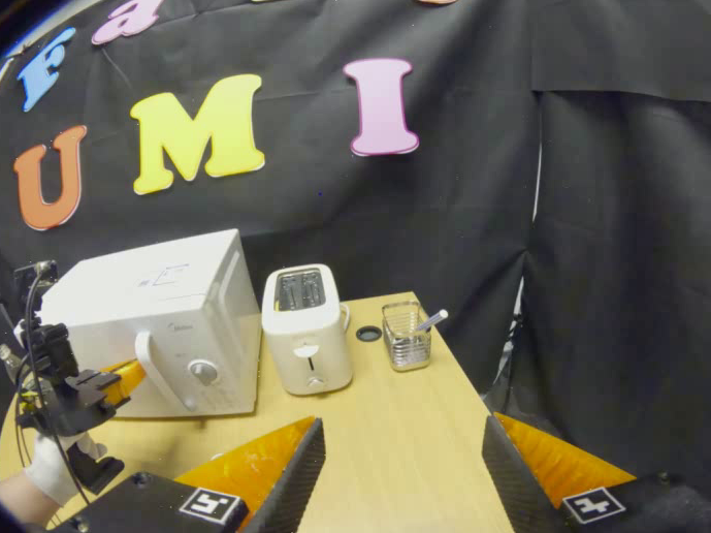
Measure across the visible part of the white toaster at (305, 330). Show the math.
Real size: about 12.3 cm
Edge pixels: (265, 337), (347, 323)
Apparent size = sqrt((347 - 265)^2 + (337 - 323)^2) = 83 px
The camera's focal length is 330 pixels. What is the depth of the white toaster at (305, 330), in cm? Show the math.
Depth = focal length * real size / apparent size = 330 * 12.3 / 83 = 48.9 cm
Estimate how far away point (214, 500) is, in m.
0.063
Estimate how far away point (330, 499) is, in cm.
34.4
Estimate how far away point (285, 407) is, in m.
0.492
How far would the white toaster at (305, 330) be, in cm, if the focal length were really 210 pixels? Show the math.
Depth = focal length * real size / apparent size = 210 * 12.3 / 83 = 31.1 cm
